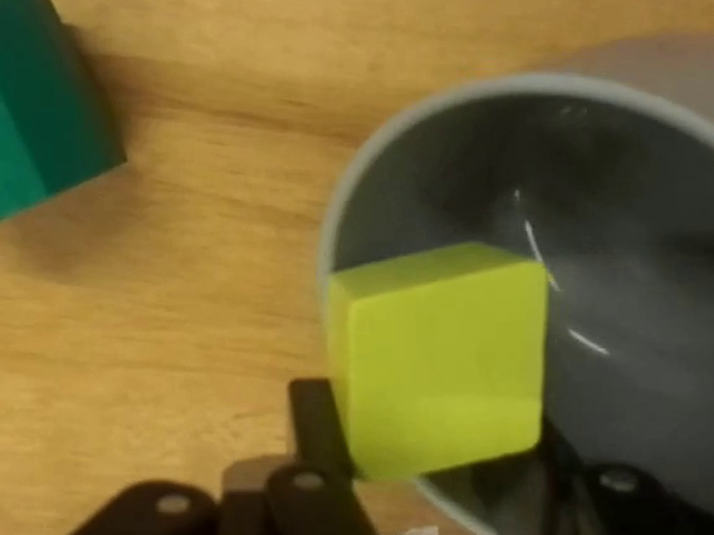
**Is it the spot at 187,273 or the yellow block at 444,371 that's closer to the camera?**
the yellow block at 444,371

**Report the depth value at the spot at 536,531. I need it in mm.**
approximately 141 millimeters

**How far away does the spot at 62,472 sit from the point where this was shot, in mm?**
approximately 220 millimeters

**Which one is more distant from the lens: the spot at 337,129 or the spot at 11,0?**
the spot at 337,129

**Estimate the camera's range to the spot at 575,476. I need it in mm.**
approximately 133 millimeters

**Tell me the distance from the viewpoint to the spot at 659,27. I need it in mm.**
approximately 202 millimeters

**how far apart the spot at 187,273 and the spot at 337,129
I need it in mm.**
approximately 47 millimeters

